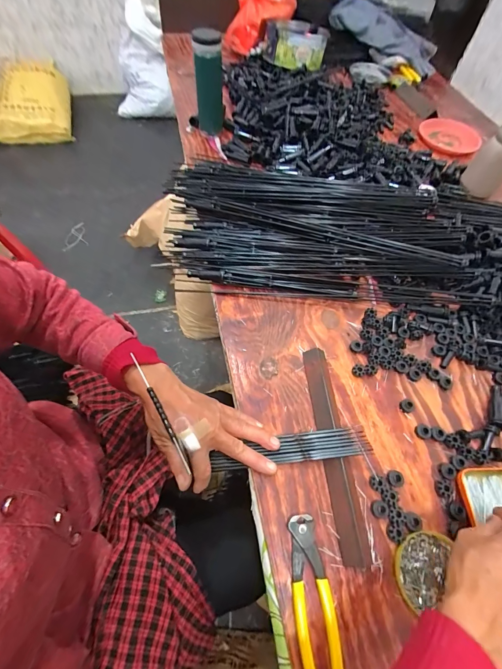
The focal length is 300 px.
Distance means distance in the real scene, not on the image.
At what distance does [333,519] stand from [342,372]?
0.20 meters

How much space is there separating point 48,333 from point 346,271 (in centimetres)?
46.6

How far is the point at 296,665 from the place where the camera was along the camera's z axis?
0.982 feet

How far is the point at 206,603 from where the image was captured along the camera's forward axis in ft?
1.43

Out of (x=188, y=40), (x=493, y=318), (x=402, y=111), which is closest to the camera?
(x=493, y=318)

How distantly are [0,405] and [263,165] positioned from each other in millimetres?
685

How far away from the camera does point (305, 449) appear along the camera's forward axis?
0.38m

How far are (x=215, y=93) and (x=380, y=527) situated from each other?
0.92 metres

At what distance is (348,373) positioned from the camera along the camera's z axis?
1.498 feet

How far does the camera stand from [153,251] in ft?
5.23

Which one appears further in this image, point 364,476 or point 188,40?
point 188,40

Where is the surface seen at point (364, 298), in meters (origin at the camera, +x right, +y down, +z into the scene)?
(0.196, -0.062, 0.522)

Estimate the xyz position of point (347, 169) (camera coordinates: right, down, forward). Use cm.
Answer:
(21.8, -37.3, 68.7)

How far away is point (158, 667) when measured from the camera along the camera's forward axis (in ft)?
1.25

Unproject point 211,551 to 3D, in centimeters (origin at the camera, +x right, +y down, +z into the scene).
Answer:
(-6.1, 33.2, 46.1)

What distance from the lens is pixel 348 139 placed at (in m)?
0.72

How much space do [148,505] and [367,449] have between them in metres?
0.35

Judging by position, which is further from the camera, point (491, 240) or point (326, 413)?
point (491, 240)

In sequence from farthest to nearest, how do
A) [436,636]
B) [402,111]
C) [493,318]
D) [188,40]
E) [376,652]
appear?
[188,40]
[402,111]
[493,318]
[376,652]
[436,636]

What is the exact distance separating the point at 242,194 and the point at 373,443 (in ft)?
1.69

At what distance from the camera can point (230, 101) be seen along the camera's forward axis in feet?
2.86

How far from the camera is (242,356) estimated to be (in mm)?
460

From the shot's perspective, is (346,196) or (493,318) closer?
(493,318)
